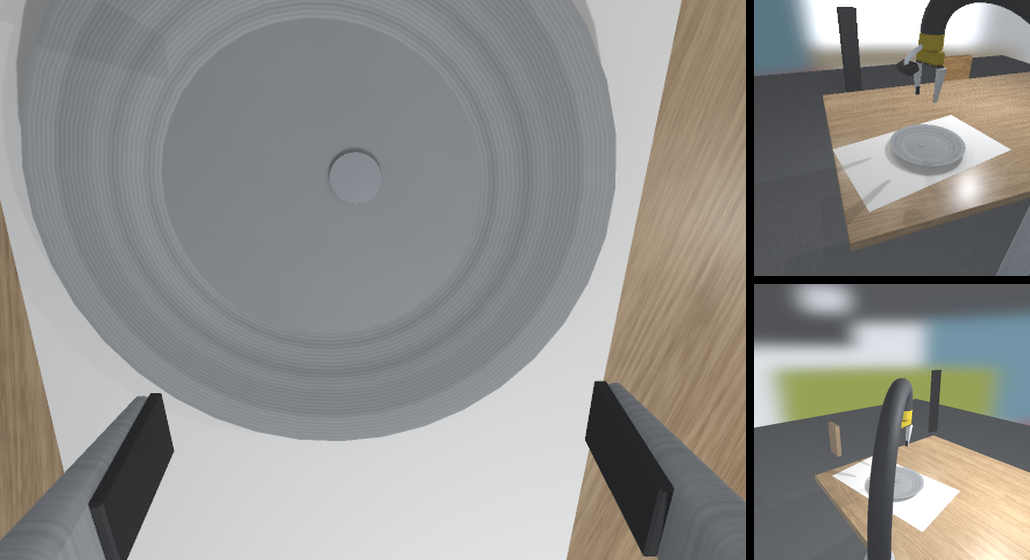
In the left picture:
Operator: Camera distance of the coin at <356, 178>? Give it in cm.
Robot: About 26.4 centimetres
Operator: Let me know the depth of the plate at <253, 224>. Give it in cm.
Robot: About 27.6 centimetres
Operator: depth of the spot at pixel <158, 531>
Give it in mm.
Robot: About 360 millimetres
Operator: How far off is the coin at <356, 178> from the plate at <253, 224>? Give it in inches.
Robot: About 2.2 inches
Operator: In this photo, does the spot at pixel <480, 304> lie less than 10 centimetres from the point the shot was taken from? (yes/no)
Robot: No
